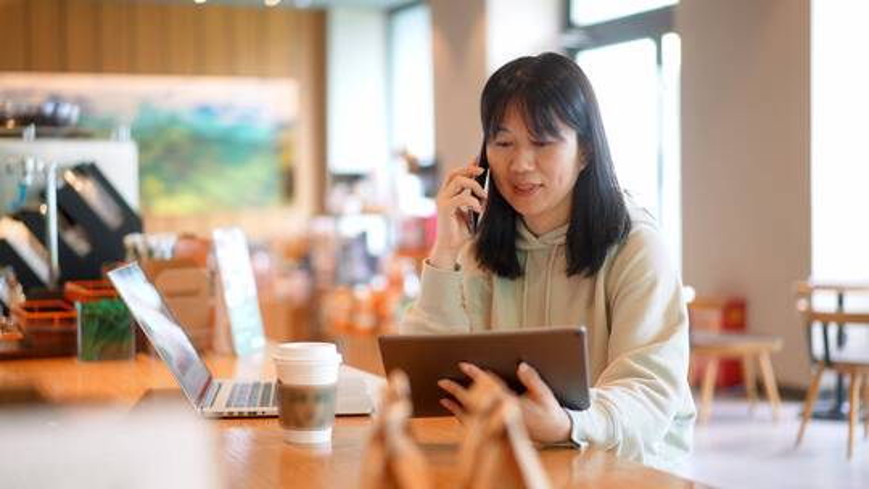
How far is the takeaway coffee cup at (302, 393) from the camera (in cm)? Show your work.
Edges: (307, 341), (307, 444)
True size ≈ 15.6 cm
Apparent size = 444 - 341 = 103 px
Focal length ≈ 1210 px
Distance = focal length × true size / apparent size = 1210 × 15.6 / 103 = 183.3 cm
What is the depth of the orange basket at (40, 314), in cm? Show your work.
Edges: (13, 315), (76, 313)
True size ≈ 16.7 cm
Apparent size = √((76 - 13)² + (315 - 313)²) = 63 px
Distance = focal length × true size / apparent size = 1210 × 16.7 / 63 = 320.7 cm
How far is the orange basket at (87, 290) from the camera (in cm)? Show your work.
Edges: (63, 292), (114, 288)
True size ≈ 13.5 cm
Apparent size = √((114 - 63)² + (292 - 288)²) = 51 px
Distance = focal length × true size / apparent size = 1210 × 13.5 / 51 = 320.3 cm
